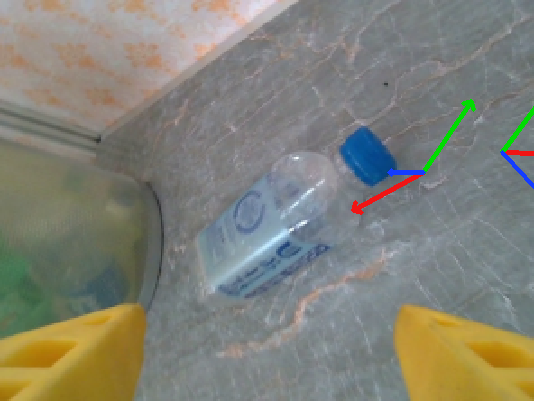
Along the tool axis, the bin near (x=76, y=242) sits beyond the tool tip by 192 millimetres.
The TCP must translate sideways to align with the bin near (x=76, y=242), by 187 millimetres to the left.
